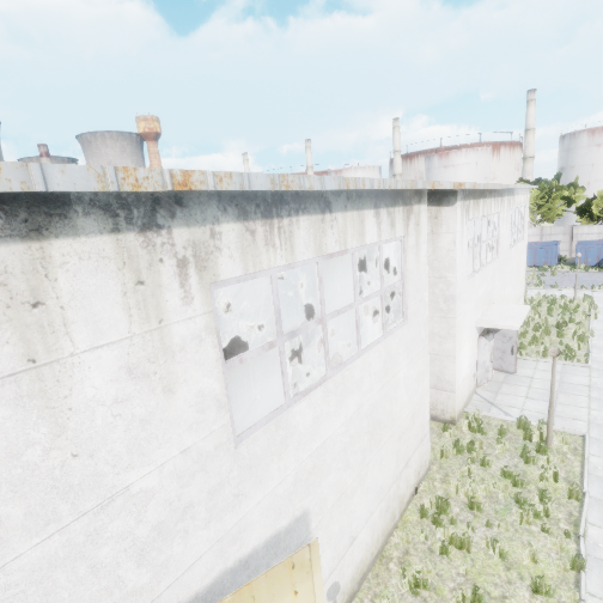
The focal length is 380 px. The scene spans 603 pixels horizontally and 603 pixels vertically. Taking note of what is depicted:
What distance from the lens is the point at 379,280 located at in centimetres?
787

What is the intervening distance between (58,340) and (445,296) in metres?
11.4

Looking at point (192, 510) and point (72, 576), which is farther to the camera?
point (192, 510)

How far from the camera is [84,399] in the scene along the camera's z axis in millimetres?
3287

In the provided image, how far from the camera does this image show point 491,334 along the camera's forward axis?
1547 cm

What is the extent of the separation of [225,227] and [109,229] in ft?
4.30

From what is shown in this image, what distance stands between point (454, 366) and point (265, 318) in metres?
6.69

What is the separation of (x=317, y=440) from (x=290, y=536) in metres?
1.44

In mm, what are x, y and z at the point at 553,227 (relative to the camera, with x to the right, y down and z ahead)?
(29523, -8595, 43964)

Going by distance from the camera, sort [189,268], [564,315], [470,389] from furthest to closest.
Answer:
[564,315], [470,389], [189,268]

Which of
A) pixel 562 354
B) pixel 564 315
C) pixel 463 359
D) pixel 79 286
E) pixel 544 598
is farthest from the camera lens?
pixel 564 315

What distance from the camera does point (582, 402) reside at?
13729mm

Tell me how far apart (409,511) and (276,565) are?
268 inches

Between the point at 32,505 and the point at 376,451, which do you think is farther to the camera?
the point at 376,451

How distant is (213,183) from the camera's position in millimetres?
3735

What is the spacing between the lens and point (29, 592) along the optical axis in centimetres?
303

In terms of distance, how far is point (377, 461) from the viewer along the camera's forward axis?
26.6 ft

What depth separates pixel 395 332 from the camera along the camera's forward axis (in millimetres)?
8548

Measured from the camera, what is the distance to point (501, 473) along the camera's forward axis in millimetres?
10367

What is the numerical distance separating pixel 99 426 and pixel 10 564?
3.59 feet

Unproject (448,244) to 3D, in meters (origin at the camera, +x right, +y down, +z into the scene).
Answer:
(4.62, -1.78, 11.91)

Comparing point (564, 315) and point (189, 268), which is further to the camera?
point (564, 315)

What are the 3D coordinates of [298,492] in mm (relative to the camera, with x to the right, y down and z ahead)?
(-40, 2952, 5841)
